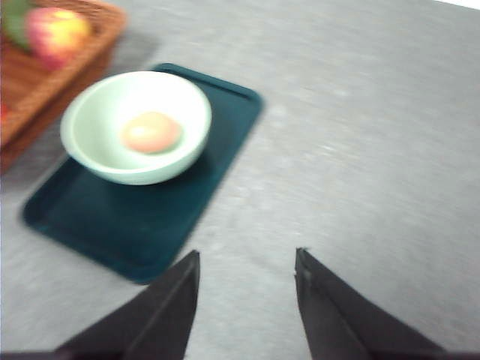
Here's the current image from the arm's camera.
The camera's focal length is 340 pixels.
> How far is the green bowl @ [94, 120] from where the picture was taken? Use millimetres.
351 millimetres
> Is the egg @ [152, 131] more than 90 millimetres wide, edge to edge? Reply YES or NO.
NO
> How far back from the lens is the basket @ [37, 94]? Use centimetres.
34.8 centimetres
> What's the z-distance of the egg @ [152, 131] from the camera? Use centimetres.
36.3 centimetres
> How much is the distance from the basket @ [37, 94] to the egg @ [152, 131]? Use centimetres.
11.9 centimetres
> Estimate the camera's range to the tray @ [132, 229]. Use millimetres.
331 millimetres
